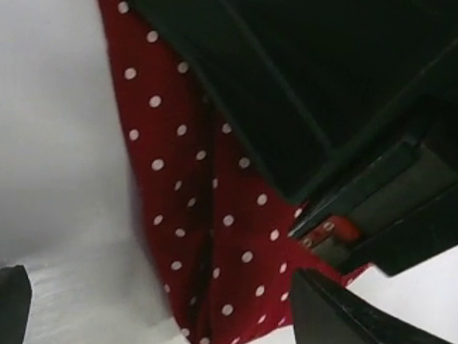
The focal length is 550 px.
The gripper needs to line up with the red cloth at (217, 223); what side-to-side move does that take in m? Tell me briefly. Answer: Best guess: 0.019 metres right.
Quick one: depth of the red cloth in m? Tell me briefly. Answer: About 0.181 metres from the camera.
